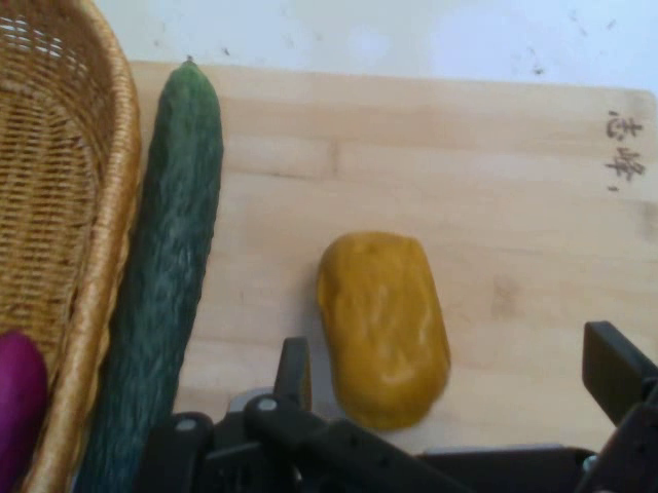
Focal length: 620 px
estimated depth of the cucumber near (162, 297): 29.0 cm.
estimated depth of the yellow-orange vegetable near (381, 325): 27.5 cm.
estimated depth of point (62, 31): 33.8 cm.
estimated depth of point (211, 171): 31.8 cm.
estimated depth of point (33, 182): 35.0 cm.
